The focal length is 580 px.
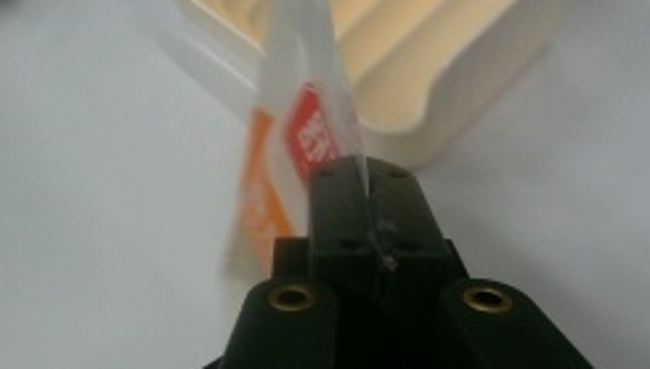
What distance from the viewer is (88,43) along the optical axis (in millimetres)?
402

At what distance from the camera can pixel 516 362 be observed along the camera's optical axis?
0.062 metres

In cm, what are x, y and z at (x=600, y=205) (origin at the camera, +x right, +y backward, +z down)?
(13.3, -28.4, 1.0)

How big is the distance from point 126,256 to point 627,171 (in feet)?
0.867

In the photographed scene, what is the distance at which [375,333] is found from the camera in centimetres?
8.3

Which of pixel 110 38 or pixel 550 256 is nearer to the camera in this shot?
pixel 550 256

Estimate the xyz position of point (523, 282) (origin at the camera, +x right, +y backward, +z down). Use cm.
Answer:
(9.3, -27.4, 4.6)

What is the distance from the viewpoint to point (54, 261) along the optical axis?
322 millimetres

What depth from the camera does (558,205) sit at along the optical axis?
288 mm

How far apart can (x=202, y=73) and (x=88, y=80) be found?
0.084 m

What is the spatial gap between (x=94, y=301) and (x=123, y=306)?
0.059 feet

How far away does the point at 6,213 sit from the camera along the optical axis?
1.128 ft

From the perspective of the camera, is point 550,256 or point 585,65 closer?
point 550,256

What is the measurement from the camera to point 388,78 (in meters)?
0.288

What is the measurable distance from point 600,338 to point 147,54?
31.5 cm

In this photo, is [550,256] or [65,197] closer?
[550,256]

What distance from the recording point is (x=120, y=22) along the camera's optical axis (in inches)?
16.03

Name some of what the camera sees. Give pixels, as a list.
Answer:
- bag (295, 136)
